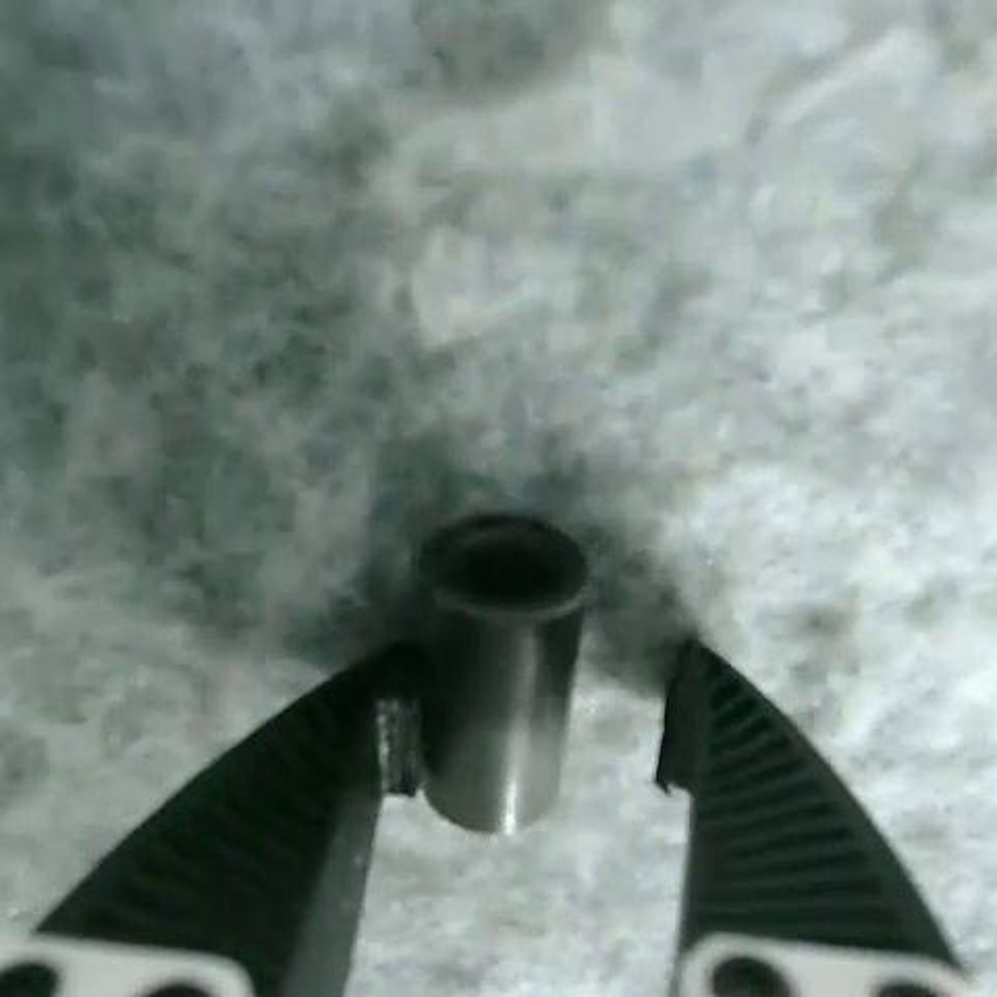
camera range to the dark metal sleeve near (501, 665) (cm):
10
